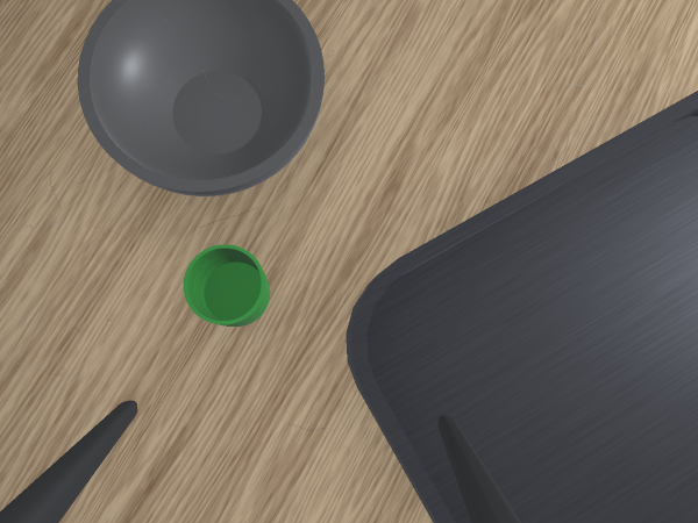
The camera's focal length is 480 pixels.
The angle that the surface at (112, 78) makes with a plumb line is 27 deg.
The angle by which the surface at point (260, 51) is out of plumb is 52 deg.
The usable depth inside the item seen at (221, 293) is 3cm.
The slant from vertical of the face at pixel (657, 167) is 90 deg.
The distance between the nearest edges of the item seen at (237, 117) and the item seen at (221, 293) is 2cm.
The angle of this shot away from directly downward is 11 deg.
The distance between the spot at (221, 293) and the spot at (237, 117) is 9cm.
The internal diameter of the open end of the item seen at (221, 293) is 3cm.
